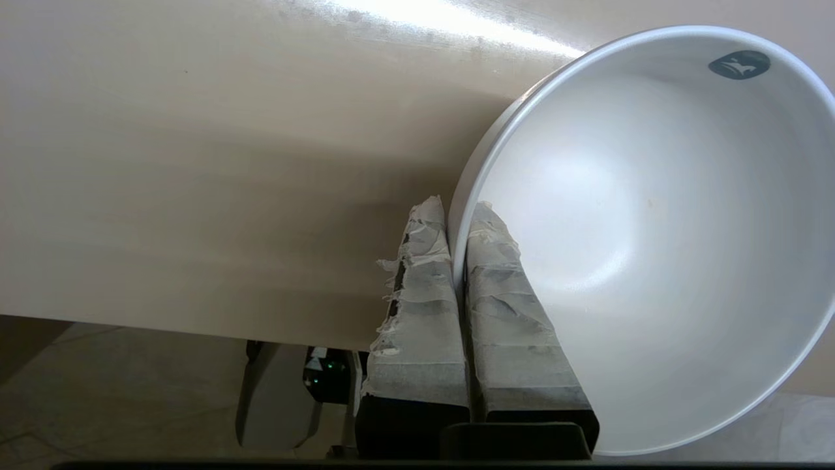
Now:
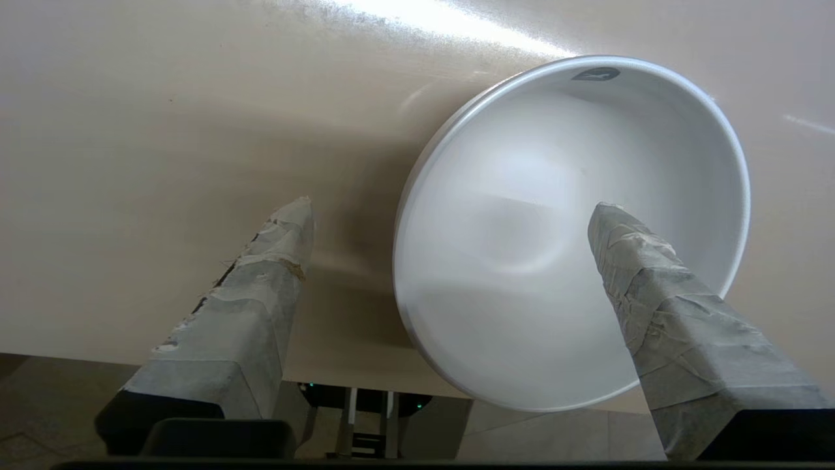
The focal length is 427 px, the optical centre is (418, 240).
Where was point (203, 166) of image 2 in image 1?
[215, 138]
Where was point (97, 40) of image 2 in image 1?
[115, 18]
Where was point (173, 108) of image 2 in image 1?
[187, 82]
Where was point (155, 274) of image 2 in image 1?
[170, 244]
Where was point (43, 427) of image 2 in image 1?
[50, 427]
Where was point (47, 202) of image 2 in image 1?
[69, 174]
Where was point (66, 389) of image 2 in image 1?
[73, 389]
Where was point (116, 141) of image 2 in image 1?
[133, 115]
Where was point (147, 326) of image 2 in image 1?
[163, 295]
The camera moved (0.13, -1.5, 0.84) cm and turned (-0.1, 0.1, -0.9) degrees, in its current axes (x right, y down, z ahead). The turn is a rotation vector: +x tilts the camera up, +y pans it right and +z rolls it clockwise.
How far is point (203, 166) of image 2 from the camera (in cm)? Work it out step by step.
In image 1: (215, 138)
Lens distortion: small
With the camera's turn undone = (215, 138) rotated by (0.1, -0.1, 0.9) degrees = (216, 134)
Parallax in y = 134 - 166 = -32 px
Pixels from centre = 134 - 240 = -106 px
Depth = (focal length · move down - pixels from centre · move ahead) / parallax = (427 · (-1.5) - (-106) · 0.84) / (-32) = (-640.5 - (-89.04)) / (-32) = -551.46 / (-32) = 17.2 cm
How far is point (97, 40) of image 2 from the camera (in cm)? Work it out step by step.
In image 1: (115, 18)
Lens distortion: small
With the camera's turn undone = (115, 18) rotated by (0.1, -0.1, 0.9) degrees = (117, 12)
Parallax in y = 12 - 40 = -28 px
Pixels from centre = 12 - 240 = -228 px
Depth = (focal length · move down - pixels from centre · move ahead) / parallax = (427 · (-1.5) - (-228) · 0.84) / (-28) = (-640.5 - (-191.52)) / (-28) = -448.98 / (-28) = 16.0 cm
